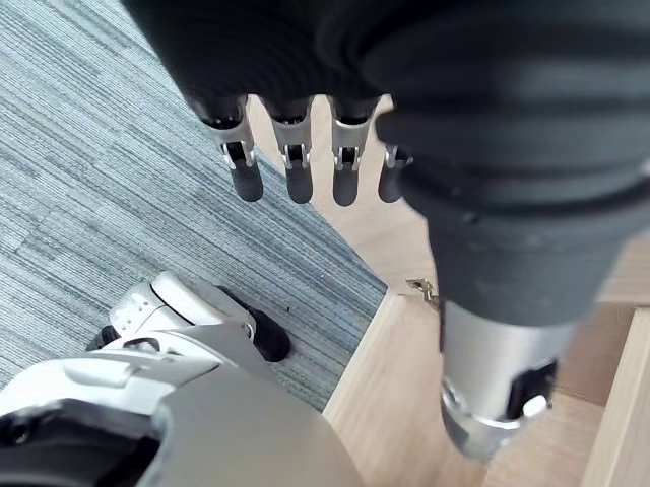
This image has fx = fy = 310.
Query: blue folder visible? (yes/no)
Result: no
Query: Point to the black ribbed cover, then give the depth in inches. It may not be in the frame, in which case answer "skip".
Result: (477, 153), 1.8 in
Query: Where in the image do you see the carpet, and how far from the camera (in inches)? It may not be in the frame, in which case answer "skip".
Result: (91, 172), 20.9 in
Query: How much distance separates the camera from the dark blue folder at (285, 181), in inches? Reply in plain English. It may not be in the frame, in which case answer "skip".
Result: skip
